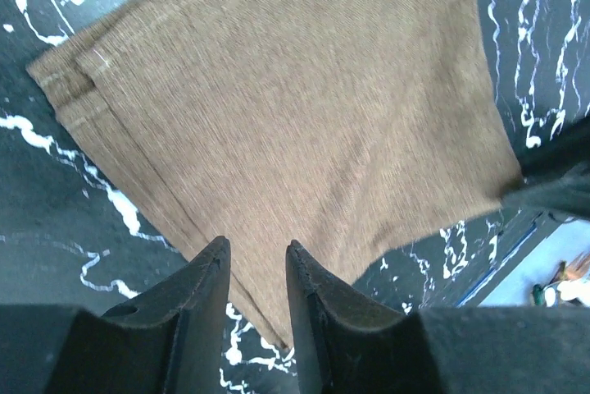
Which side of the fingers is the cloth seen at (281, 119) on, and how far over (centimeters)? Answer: right 1.4 cm
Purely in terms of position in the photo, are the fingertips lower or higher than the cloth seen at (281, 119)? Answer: lower
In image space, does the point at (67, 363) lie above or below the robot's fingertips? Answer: below
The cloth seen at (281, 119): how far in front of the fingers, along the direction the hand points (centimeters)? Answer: 8.3 cm
